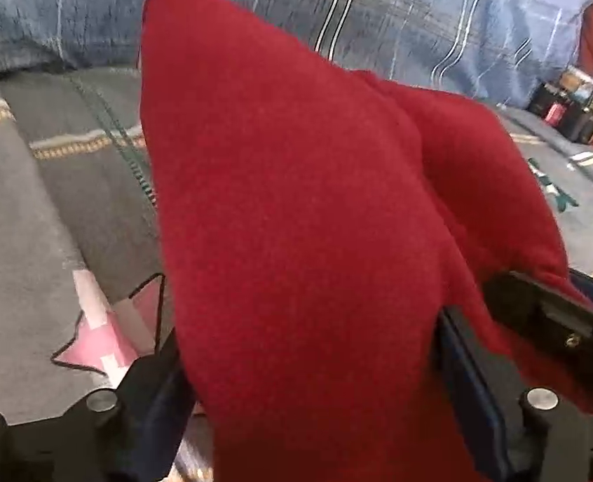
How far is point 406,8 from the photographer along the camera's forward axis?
1.174 ft

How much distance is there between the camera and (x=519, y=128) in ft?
1.548

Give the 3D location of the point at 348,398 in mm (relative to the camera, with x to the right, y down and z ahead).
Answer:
(11, 35, 91)

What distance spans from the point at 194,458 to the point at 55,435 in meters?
0.086

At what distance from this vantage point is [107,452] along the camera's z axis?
0.066 m

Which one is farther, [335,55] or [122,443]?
[335,55]

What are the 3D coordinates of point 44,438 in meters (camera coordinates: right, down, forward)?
(-0.050, 0.040, 0.068)

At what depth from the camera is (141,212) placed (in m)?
0.209

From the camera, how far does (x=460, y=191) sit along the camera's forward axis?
0.168 m

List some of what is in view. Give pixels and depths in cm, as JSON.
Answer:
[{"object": "red garment", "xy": [315, 234], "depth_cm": 9.7}]

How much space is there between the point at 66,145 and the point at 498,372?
0.233 metres

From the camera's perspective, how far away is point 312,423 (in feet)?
0.289

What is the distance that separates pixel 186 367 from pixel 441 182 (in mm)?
125

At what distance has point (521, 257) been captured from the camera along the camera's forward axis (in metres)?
0.163

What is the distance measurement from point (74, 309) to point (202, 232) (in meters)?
0.110

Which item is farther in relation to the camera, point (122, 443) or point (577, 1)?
point (577, 1)

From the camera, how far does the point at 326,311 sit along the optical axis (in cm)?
9.2
